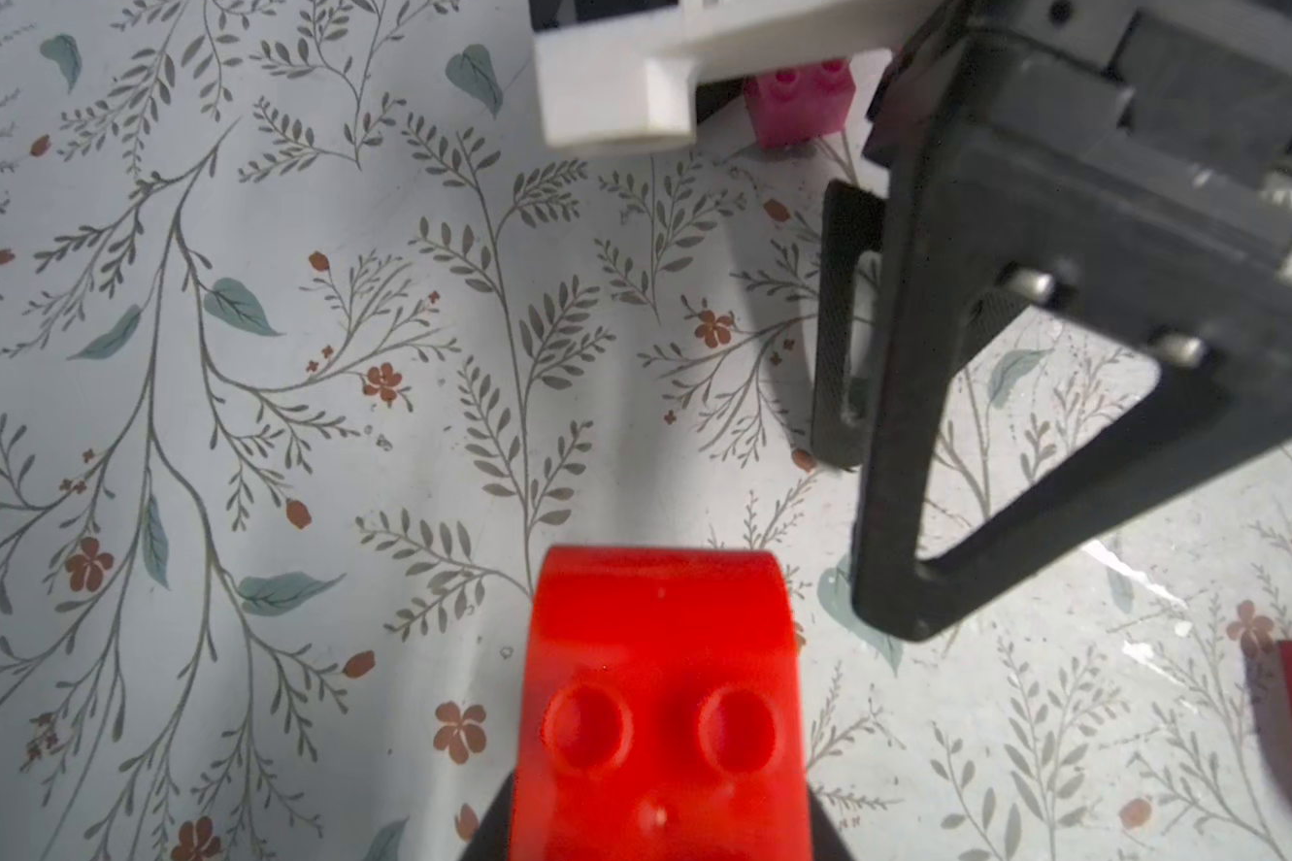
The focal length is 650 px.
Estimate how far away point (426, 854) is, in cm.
18.8
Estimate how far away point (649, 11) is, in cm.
12.6
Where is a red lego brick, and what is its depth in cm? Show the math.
Position in the image: (660, 838)
Endpoints: (514, 780), (805, 780)
Size in the image = 805 - 514 = 291 px
Physical size: about 3.1 cm
Distance = focal length * physical size / size in the image = 650 * 3.1 / 291 = 6.9 cm
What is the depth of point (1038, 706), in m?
0.192
